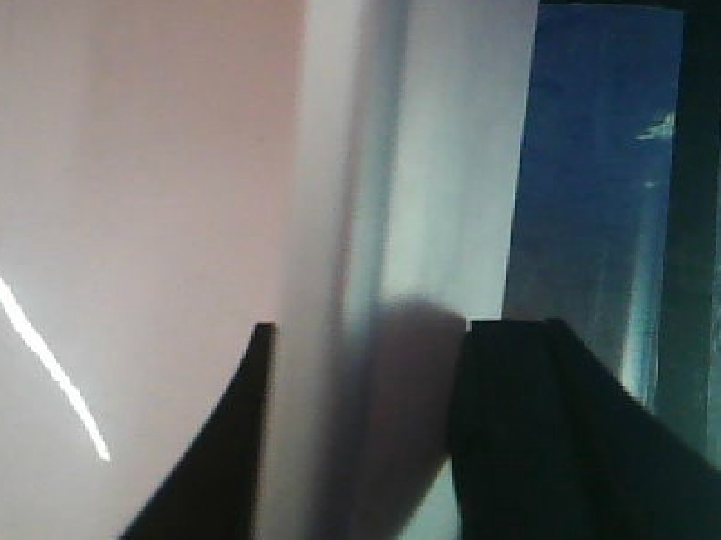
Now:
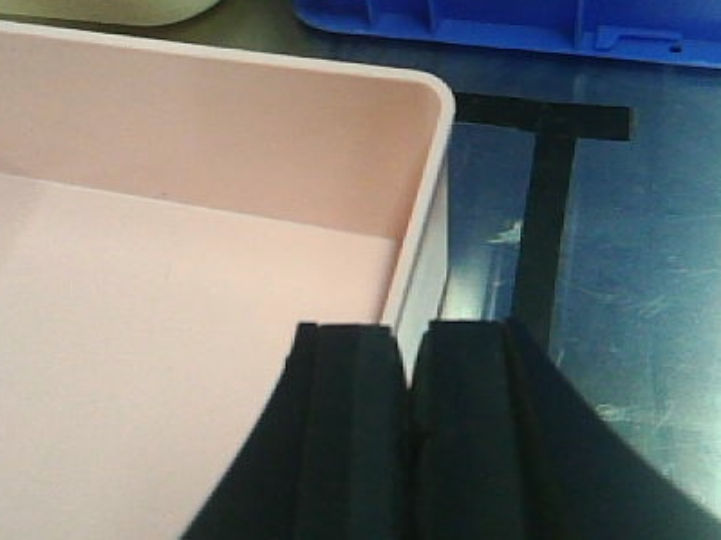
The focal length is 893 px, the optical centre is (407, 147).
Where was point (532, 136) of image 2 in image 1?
[680, 14]
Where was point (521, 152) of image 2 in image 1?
[668, 34]
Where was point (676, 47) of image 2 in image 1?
out of view
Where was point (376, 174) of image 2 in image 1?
hidden
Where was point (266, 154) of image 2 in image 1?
hidden
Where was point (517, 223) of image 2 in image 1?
[669, 115]
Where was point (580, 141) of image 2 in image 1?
out of view
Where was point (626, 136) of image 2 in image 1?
out of view
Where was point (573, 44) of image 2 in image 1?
out of view
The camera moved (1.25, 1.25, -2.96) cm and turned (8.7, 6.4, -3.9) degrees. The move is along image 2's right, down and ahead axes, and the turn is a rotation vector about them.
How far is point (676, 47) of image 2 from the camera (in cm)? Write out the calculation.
In image 1: out of view, so can't triangulate
Depth ~ 39.3 cm
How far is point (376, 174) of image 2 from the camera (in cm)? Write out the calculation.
In image 1: hidden, so can't triangulate
Depth ~ 31.5 cm
